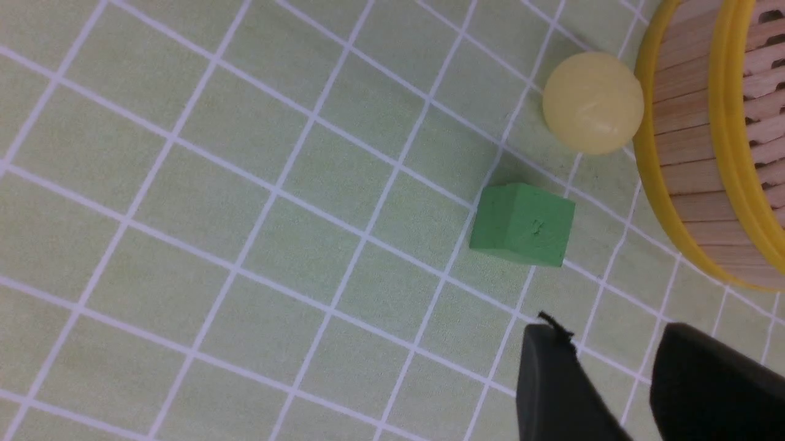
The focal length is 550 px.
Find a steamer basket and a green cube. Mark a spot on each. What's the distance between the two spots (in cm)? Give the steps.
Steamer basket: at (709, 71), depth: about 29.1 cm
Green cube: at (524, 215), depth: about 26.6 cm
Offset across the image: about 12.8 cm
Depth offset = 29.1 - 26.6 = 2.5 cm
Total distance = sqrt(offset across the image^2 + depth offset^2) = sqrt(12.8^2 + 2.5^2) = 13.0 cm
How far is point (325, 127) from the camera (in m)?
0.263
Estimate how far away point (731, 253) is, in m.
0.318
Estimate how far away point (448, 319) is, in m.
0.286
